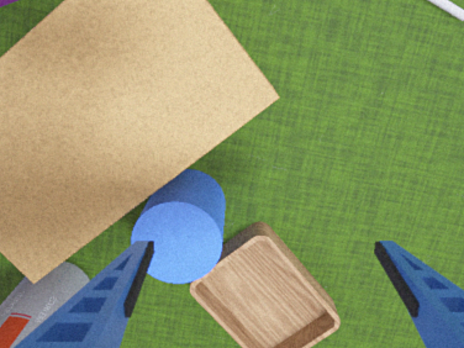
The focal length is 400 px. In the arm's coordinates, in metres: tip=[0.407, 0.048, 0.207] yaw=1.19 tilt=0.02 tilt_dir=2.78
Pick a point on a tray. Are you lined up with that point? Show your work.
Tray: at (265, 298)
Where the gripper would land: (252, 142)
Gap right in the image ≈ 0.013 m
Gap up in the image ≈ -0.129 m
Image right, in the arm's axes = (cos(yaw), sin(yaw)) = (cos(1.19), sin(1.19)) = (0.372, 0.928)
Image up, in the arm's axes = (-sin(yaw), cos(yaw)) = (-0.928, 0.372)
Move = gap right · image right + gap up · image up = 0.013 · (0.372, 0.928) + (-0.129) · (-0.928, 0.372) = (0.125, -0.036) m
New position = tip + move = (0.407, 0.048) + (0.125, -0.036) = (0.532, 0.012) m
Distance to move = √(0.125² + (-0.036)²) = 0.130 m
Lined up (within 0.02 m)? 0.130 ≥ 0.02, so no
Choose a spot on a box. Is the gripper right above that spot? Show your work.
Box: at (94, 110)
Where the gripper would land: (252, 142)
Gap right in the image ≈ -0.094 m
Gap up in the image ≈ 0.032 m
Image right, in the arm's axes = (cos(yaw), sin(yaw)) = (cos(1.19), sin(1.19)) = (0.372, 0.928)
Image up, in the arm's axes = (-sin(yaw), cos(yaw)) = (-0.928, 0.372)
Move = gap right · image right + gap up · image up = -0.094 · (0.372, 0.928) + 0.032 · (-0.928, 0.372) = (-0.065, -0.075) m
New position = tip + move = (0.407, 0.048) + (-0.065, -0.075) = (0.342, -0.027) m
Distance to move = √((-0.065)² + (-0.075)²) = 0.099 m
Lined up (within 0.02 m)? 0.099 ≥ 0.02, so no
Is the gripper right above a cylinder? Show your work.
Cylinder: at (183, 227)
Where the gripper would land: (252, 142)
Gap right in the image ≈ -0.043 m
Gap up in the image ≈ -0.038 m
Image right, in the arm's axes = (cos(yaw), sin(yaw)) = (cos(1.19), sin(1.19)) = (0.372, 0.928)
Image up, in the arm's axes = (-sin(yaw), cos(yaw)) = (-0.928, 0.372)
Move = gap right · image right + gap up · image up = -0.043 · (0.372, 0.928) + (-0.038) · (-0.928, 0.372) = (0.019, -0.054) m
New position = tip + move = (0.407, 0.048) + (0.019, -0.054) = (0.426, -0.006) m
Distance to move = √(0.019² + (-0.054)²) = 0.057 m
Lined up (within 0.02 m)? 0.057 ≥ 0.02, so no
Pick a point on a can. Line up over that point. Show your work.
Can: at (17, 319)
Where the gripper would land: (252, 142)
Gap right in the image ≈ -0.145 m
Gap up in the image ≈ -0.095 m
Image right, in the arm's axes = (cos(yaw), sin(yaw)) = (cos(1.19), sin(1.19)) = (0.372, 0.928)
Image up, in the arm's axes = (-sin(yaw), cos(yaw)) = (-0.928, 0.372)
Move = gap right · image right + gap up · image up = -0.145 · (0.372, 0.928) + (-0.095) · (-0.928, 0.372) = (0.034, -0.170) m
New position = tip + move = (0.407, 0.048) + (0.034, -0.170) = (0.441, -0.122) m
Distance to move = √(0.034² + (-0.170)²) = 0.173 m
Lined up before moving (within 0.02 m)? 0.173 ≥ 0.02, so no
